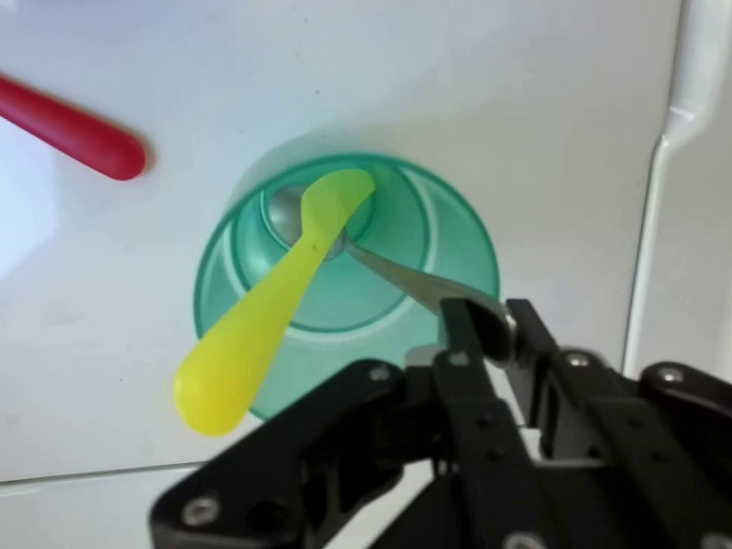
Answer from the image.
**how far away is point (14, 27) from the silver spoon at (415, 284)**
approx 21.2 centimeters

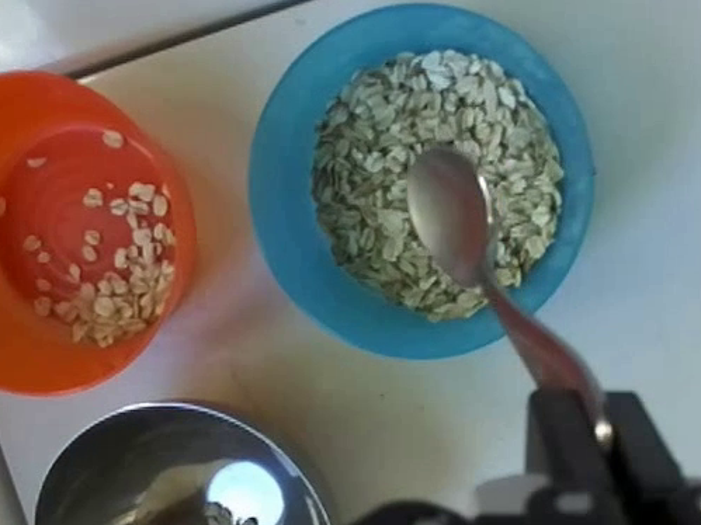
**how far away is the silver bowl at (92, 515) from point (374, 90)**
approx 18.9 centimeters

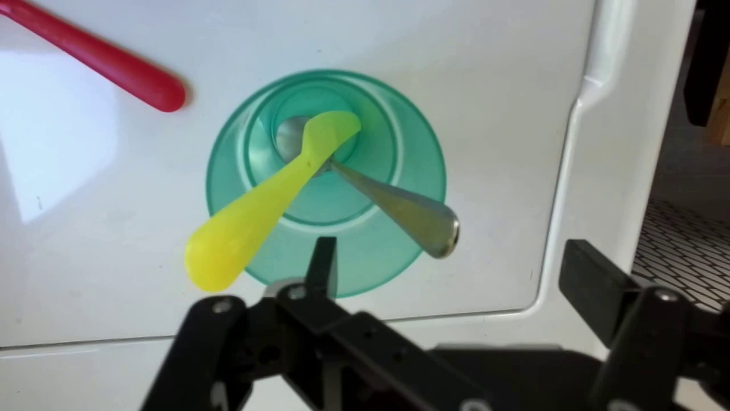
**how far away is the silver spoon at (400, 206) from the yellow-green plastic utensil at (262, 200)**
approx 5.5 centimeters

